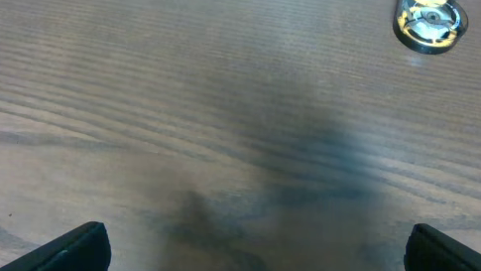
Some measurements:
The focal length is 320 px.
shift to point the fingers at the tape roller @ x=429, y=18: right by 12.3 centimeters / up by 4.2 centimeters
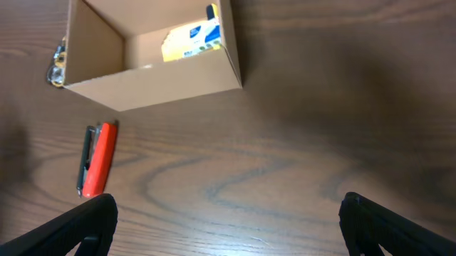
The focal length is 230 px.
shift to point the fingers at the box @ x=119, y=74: left by 11.2 centimeters / up by 2.2 centimeters
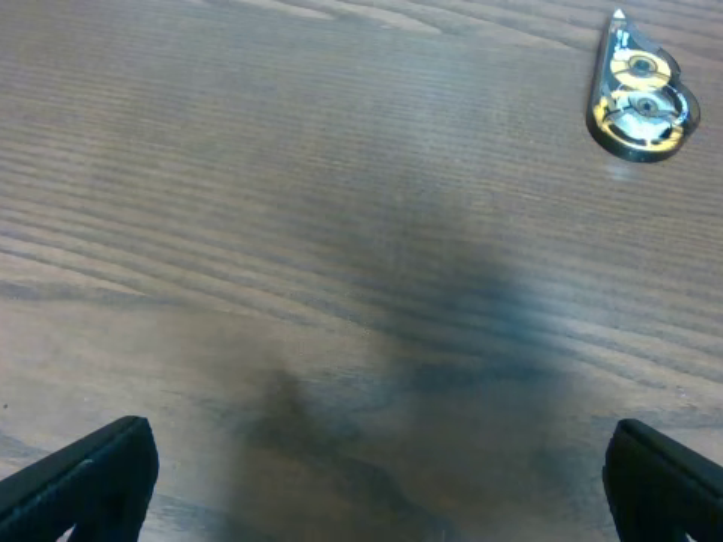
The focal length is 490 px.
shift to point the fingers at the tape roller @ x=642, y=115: right by 12.2 centimeters / up by 3.9 centimeters
